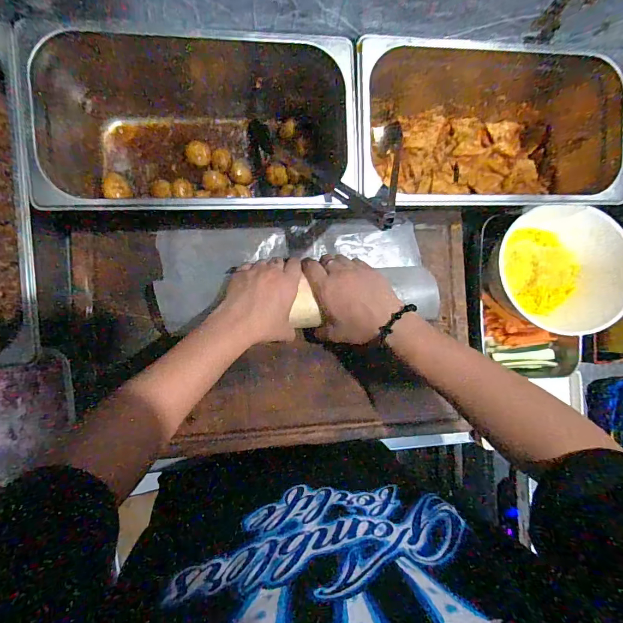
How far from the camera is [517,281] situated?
22.39 inches

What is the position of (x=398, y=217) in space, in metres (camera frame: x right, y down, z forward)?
(0.116, -0.126, 0.533)

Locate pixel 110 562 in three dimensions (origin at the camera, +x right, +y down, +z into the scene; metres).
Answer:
(-0.210, 0.262, 0.385)

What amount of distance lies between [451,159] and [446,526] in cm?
45.5

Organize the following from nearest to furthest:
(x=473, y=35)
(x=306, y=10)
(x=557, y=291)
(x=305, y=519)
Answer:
(x=305, y=519), (x=306, y=10), (x=473, y=35), (x=557, y=291)

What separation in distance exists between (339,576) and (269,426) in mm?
261

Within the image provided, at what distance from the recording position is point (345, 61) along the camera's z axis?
412 millimetres

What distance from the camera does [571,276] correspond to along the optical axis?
0.555 metres

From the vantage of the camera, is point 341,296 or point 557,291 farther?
point 557,291

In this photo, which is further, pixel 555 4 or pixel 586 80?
pixel 586 80

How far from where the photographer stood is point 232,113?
52.4 cm

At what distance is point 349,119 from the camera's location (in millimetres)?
414

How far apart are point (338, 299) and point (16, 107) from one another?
0.360 metres

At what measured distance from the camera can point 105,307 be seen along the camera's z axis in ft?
1.536

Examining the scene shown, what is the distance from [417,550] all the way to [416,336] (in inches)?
7.63

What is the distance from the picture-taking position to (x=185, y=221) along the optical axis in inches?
19.19

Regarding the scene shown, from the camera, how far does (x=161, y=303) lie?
0.474 m

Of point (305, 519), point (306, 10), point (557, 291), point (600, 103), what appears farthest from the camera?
point (557, 291)

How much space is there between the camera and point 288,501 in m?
0.331

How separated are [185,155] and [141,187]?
0.072 m

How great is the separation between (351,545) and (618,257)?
0.497 meters

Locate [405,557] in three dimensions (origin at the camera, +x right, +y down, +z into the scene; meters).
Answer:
(0.065, 0.173, 0.267)

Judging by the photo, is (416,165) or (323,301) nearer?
(323,301)
